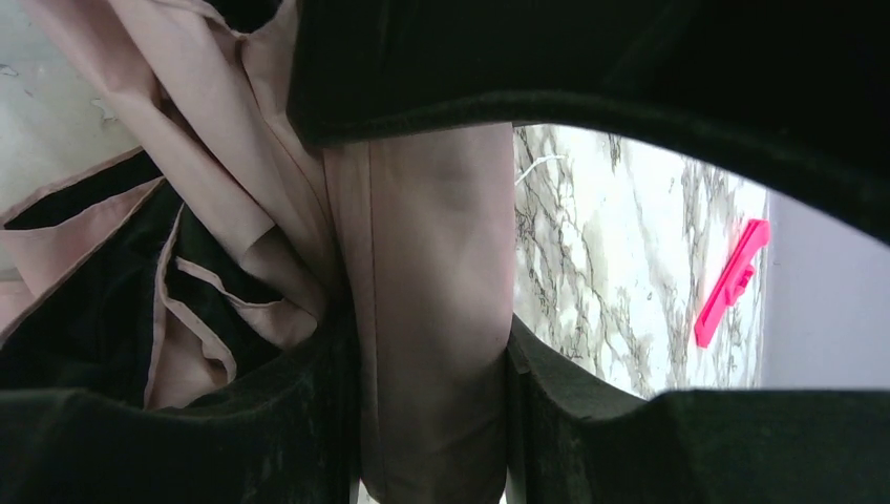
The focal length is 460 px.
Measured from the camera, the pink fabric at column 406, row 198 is 9.6 cm away.
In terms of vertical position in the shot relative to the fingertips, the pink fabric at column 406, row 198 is further up.
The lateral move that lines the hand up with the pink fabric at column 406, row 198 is 0.3 cm left.
